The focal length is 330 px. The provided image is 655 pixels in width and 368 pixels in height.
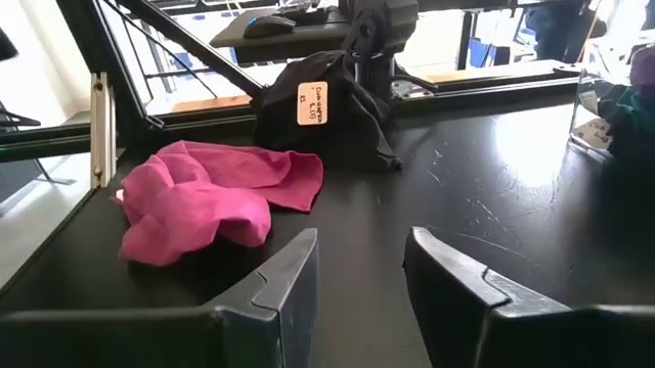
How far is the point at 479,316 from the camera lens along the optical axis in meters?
0.062

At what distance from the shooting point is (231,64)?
1.450 feet

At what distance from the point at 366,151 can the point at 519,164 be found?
0.169m

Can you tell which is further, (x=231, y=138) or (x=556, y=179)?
(x=231, y=138)

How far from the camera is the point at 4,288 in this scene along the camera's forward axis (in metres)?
0.268

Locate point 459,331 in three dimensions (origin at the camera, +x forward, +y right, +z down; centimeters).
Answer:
(7.0, 2.7, 3.1)

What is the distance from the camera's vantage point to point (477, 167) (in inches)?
14.45

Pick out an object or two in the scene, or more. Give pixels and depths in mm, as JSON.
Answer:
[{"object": "magenta towel", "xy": [206, 194], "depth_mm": 267}, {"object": "paper label", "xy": [312, 102], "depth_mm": 381}]

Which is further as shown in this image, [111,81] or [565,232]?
[111,81]

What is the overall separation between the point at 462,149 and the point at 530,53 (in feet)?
9.207

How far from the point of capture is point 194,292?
0.828ft

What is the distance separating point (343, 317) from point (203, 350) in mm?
204

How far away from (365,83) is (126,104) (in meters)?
0.329

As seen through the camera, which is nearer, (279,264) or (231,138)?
(279,264)

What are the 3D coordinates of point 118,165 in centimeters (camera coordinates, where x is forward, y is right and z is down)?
(44.0, -28.7, -2.8)

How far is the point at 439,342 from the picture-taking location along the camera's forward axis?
0.079 meters

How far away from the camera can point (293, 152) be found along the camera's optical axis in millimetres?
364

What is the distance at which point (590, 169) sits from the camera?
348mm
